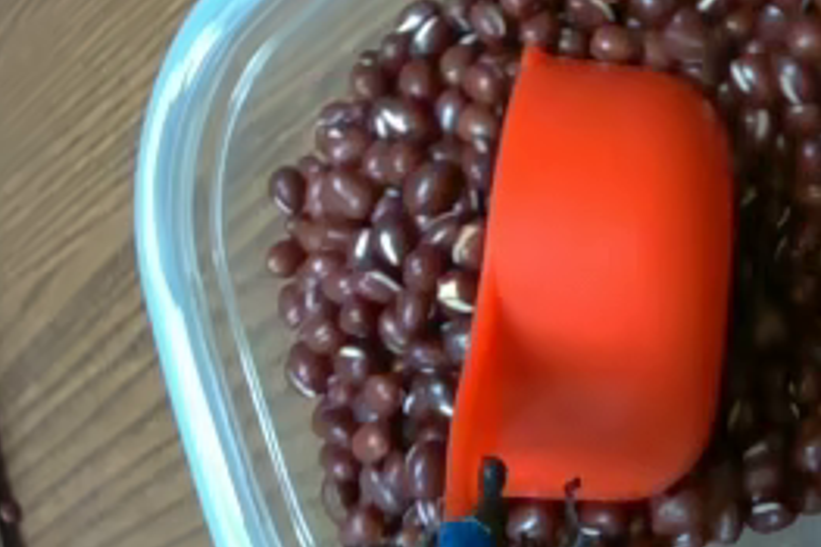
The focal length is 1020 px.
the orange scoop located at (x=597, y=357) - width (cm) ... 3.0
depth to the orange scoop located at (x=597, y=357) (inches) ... 4.7
